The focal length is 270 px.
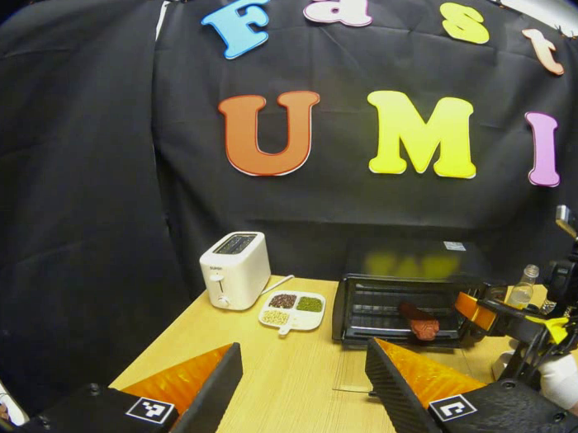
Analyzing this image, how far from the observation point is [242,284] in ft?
1.95

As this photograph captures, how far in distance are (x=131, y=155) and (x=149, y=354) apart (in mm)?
621

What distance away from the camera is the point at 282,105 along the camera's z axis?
2.367ft

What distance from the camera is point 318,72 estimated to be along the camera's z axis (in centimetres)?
67.8

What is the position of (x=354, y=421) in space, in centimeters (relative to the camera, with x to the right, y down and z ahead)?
(9.8, 36.7, 28.6)

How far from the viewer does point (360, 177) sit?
2.372ft

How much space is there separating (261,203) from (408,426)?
75.5cm

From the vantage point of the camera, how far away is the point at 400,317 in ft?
1.60

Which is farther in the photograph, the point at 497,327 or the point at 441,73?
the point at 441,73

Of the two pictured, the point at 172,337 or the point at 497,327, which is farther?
the point at 172,337

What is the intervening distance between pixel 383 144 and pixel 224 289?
2.008ft

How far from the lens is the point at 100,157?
1.936 feet

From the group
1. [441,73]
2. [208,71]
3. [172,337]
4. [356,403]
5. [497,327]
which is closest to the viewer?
[497,327]

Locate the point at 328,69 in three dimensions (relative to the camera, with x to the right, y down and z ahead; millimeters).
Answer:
(107, -502, 670)

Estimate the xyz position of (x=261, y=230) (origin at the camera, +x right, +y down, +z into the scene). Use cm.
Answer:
(-8.6, 4.9, 81.1)

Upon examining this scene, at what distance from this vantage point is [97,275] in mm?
617

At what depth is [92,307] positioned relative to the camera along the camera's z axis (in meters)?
0.59

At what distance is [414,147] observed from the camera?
67.4 centimetres

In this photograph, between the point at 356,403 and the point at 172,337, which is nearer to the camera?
the point at 356,403

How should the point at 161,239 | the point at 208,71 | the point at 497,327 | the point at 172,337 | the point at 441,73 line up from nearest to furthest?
the point at 497,327
the point at 172,337
the point at 441,73
the point at 208,71
the point at 161,239

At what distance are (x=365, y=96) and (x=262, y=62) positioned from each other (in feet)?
1.11

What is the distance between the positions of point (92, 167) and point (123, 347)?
0.67 meters

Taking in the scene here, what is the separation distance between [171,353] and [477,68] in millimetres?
1239
